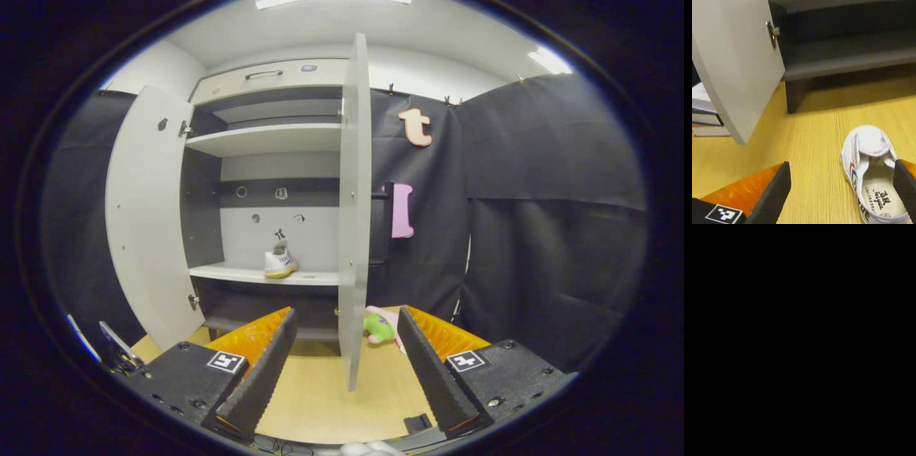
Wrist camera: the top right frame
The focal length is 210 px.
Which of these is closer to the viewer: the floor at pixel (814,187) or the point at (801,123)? The floor at pixel (814,187) is closer to the camera.
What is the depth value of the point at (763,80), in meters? Approximately 0.336 m.
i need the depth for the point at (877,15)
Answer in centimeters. The depth is 52.9 cm.
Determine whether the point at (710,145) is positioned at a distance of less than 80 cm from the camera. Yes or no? yes
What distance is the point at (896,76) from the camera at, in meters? Roughly 0.552 m.
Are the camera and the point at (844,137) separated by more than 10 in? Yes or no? yes
